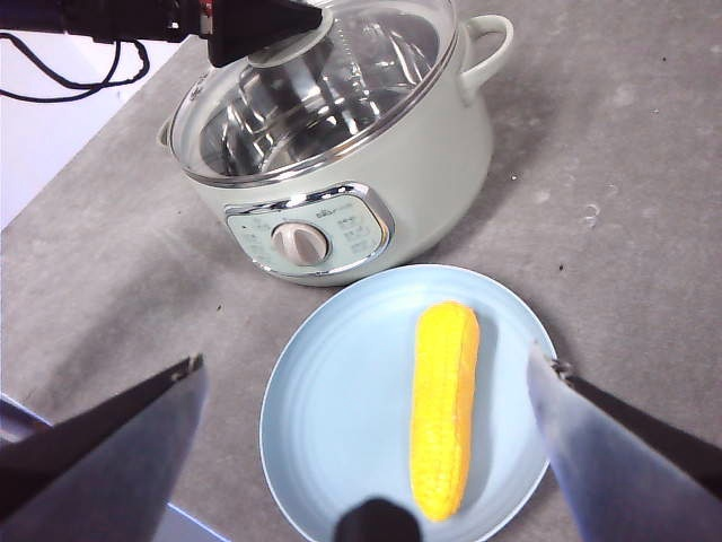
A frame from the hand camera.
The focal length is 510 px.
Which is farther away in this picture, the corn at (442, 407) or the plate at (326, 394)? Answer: plate
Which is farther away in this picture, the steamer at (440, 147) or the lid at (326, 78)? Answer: lid
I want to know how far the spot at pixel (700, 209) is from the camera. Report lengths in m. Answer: 0.353
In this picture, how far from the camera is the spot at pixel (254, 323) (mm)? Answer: 444
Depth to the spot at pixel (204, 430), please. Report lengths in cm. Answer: 39.4
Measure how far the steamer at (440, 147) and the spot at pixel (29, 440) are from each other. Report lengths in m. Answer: 0.307
